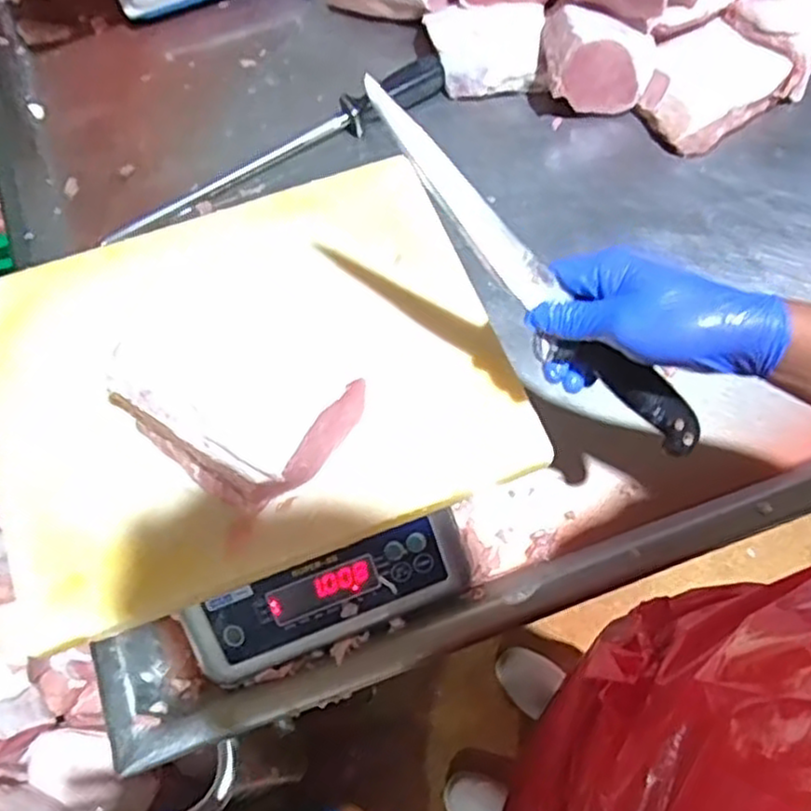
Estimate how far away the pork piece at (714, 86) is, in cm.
80.0
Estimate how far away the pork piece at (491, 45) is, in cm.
80.0
